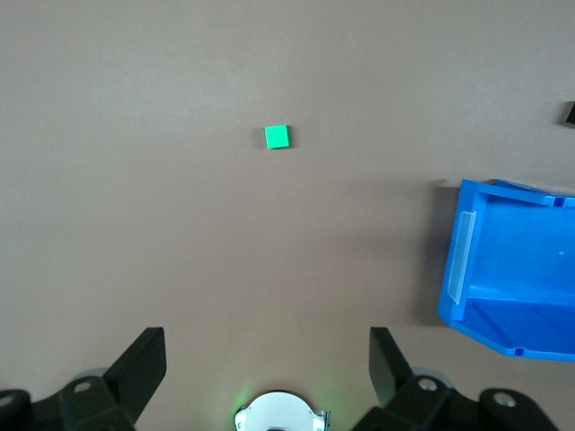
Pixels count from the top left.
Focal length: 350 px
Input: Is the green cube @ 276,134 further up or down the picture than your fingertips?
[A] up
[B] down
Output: A
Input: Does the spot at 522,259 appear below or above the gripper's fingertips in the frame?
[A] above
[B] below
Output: A
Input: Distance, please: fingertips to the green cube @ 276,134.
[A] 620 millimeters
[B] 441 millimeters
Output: B
